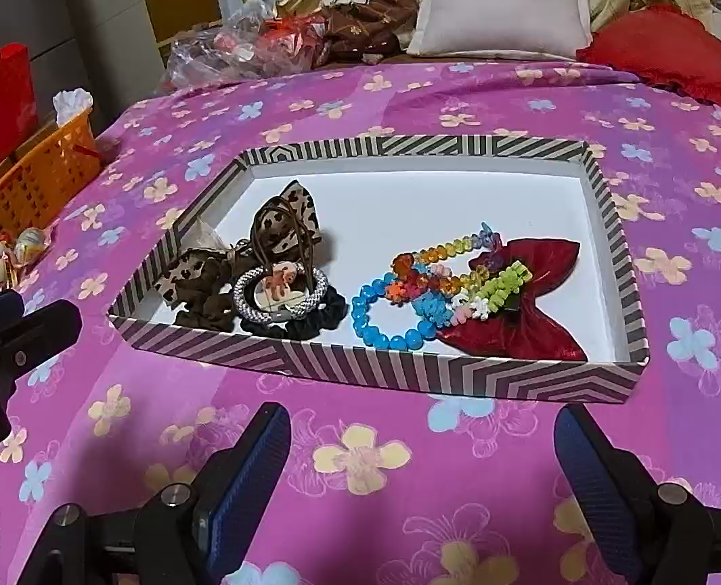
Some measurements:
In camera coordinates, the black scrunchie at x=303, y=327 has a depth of 243 mm.
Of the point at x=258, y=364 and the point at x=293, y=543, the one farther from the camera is the point at x=258, y=364.
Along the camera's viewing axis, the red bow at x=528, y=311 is 211 mm out.
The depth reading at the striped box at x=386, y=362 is 191 mm.
